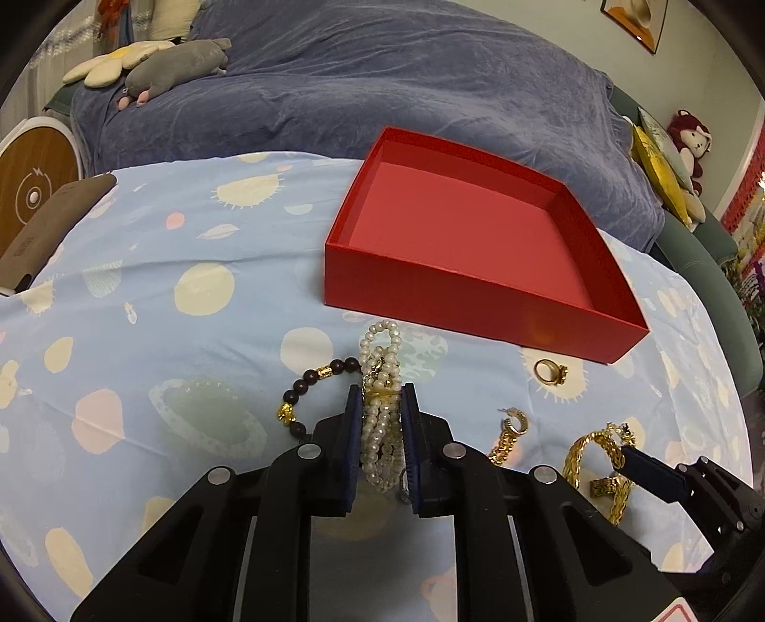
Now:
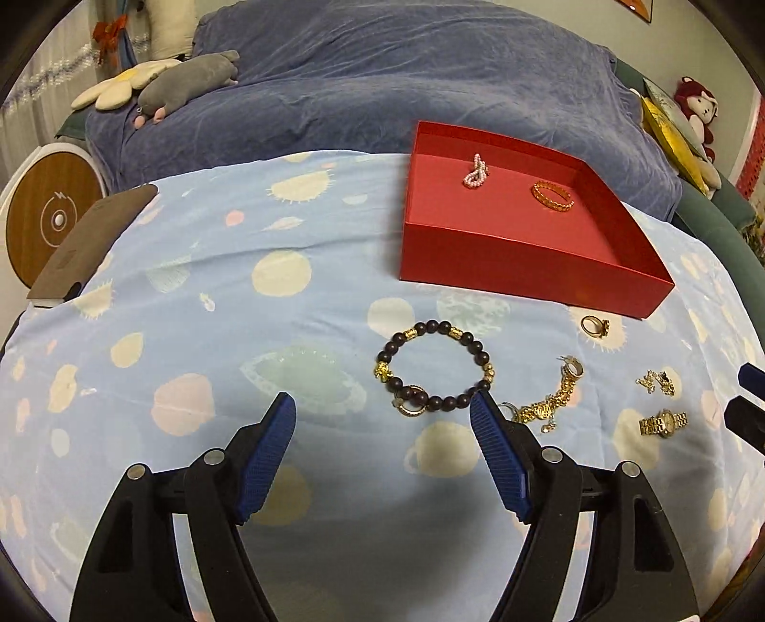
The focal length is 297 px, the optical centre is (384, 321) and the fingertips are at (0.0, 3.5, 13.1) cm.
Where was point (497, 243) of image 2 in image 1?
[437, 275]
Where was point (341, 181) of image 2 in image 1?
[290, 187]
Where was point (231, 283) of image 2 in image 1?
[155, 295]
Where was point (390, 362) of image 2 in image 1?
[295, 404]
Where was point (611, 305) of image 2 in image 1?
[573, 349]
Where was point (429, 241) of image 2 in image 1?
[357, 267]
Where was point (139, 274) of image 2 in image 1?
[77, 275]
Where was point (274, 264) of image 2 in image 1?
[198, 278]
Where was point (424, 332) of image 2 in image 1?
[342, 371]
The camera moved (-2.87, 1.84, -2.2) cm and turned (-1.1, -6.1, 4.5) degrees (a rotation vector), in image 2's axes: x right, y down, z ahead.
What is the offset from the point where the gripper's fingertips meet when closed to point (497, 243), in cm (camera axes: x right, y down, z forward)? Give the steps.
In image 1: (437, 275)
Lens distortion: too large to triangulate
Depth by eye ≈ 16.9 cm
Right of the camera ≈ 7.0 cm
Down from the camera ≈ -4.8 cm
Offset = (right, down, depth) − fingertips = (7.0, -4.8, 16.9) − (0.0, 3.5, 13.1) = (7.0, -8.3, 3.8) cm
Is that point where the fingertips would close? no
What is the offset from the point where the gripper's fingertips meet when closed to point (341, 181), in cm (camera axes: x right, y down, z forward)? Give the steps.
In image 1: (290, 187)
Lens distortion: too large to triangulate
Depth by eye ≈ 28.6 cm
Right of the camera ≈ -4.6 cm
Down from the camera ≈ -14.8 cm
Offset = (right, down, depth) − fingertips = (-4.6, -14.8, 28.6) − (0.0, 3.5, 13.1) = (-4.6, -18.3, 15.5) cm
Is that point where the fingertips would close? no
